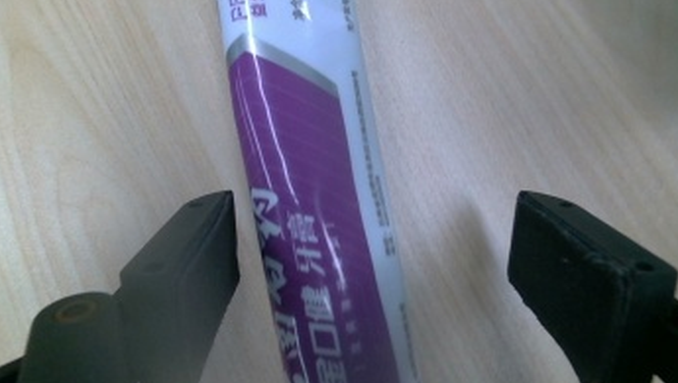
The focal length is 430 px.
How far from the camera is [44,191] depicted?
120 millimetres

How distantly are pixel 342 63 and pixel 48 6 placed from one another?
9.5 cm

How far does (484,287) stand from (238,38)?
0.092m

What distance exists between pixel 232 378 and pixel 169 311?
0.210 ft

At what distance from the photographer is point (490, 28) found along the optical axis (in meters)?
0.128

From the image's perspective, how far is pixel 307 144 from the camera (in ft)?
0.315

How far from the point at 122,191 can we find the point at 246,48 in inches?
2.28

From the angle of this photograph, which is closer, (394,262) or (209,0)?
(394,262)

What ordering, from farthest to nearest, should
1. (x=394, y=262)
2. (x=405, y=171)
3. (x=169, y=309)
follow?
(x=405, y=171) → (x=394, y=262) → (x=169, y=309)

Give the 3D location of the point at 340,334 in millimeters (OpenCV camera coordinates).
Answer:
(0, 31, 93)

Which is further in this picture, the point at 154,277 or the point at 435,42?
the point at 435,42

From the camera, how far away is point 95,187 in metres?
0.121

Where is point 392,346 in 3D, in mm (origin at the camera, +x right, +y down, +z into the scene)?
(12, 36, 98)

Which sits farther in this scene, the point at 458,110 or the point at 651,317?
the point at 458,110

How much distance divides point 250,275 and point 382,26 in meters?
0.083

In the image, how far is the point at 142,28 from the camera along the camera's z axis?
0.414ft

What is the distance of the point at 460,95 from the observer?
4.97 inches

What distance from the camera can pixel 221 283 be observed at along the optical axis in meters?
0.083

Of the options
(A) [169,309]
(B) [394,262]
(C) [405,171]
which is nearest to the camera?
(A) [169,309]

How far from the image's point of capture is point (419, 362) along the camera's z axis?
0.118m

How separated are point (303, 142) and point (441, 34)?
62 millimetres

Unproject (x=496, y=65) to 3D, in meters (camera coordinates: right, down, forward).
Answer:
(0.047, -0.037, 0.127)

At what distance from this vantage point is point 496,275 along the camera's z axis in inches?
4.76
